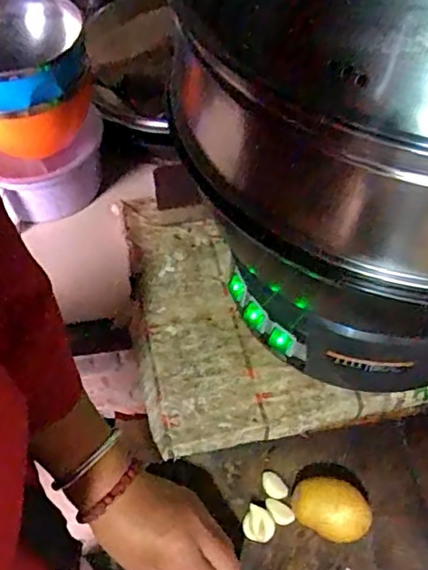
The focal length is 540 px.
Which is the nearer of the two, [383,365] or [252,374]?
[383,365]

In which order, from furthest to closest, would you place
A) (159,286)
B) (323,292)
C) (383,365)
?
(159,286) > (383,365) > (323,292)

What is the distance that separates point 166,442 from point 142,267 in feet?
0.631

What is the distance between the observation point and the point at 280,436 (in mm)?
489

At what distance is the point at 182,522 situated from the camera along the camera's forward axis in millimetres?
393

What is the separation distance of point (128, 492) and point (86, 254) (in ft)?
1.141

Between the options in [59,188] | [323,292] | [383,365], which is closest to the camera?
[323,292]

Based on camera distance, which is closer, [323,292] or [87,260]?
[323,292]

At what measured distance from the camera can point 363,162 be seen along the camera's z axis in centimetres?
24.3

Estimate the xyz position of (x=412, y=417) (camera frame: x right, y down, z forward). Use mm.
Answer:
(186, 126, 509)

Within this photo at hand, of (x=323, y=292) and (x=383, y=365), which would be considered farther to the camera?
(x=383, y=365)

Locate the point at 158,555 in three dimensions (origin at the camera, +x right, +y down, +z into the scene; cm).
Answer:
(-4.0, 19.7, 37.6)

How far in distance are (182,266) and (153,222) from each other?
0.066m

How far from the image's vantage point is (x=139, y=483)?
416 millimetres

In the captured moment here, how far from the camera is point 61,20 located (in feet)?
1.875

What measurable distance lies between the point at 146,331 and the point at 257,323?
0.118 meters

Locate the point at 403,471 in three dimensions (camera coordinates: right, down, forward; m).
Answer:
(0.170, 0.168, 0.480)

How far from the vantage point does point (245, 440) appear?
481 mm

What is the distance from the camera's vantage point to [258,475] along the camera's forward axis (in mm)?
486

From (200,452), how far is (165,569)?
0.120m

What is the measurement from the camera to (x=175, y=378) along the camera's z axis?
49.9 centimetres

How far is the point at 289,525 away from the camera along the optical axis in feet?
1.499

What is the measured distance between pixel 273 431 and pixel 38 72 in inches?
15.50
